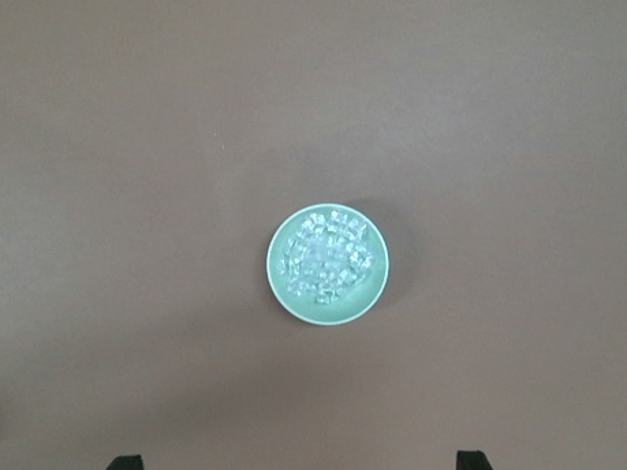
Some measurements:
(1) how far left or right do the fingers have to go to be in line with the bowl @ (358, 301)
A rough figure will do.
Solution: 4 centimetres to the right
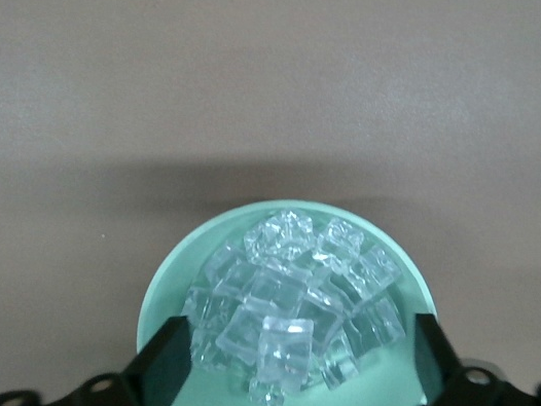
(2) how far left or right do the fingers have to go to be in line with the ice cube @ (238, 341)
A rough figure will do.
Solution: 3 centimetres to the left
